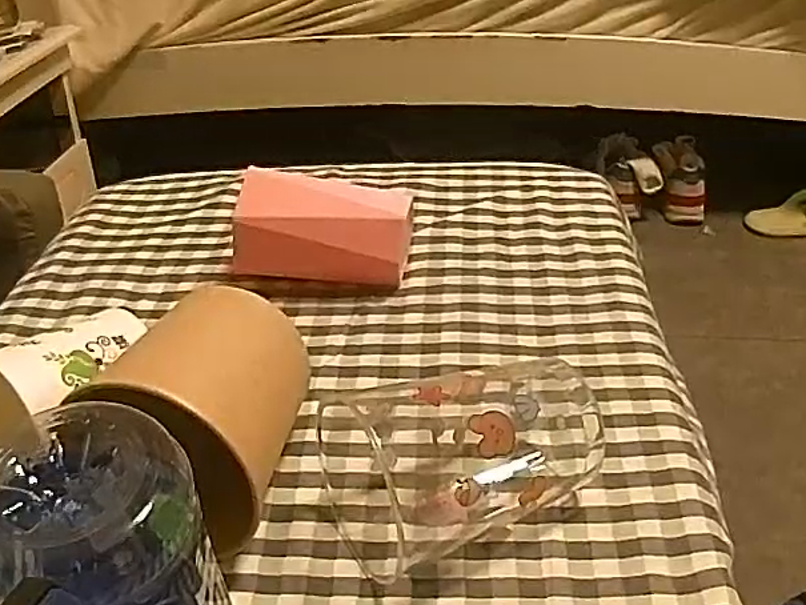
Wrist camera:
### I'm about to grab the pink tissue box seen at (293, 224). How wide is it? Report lengths in cm. Digits only.
5.8

### i need the depth for the brown paper cup seen at (219, 368)
Report lengths in cm. Digits only.
29.8

### What would the pink tissue box seen at (293, 224) measure tip to tip? Report lengths in cm. Digits only.
9.9

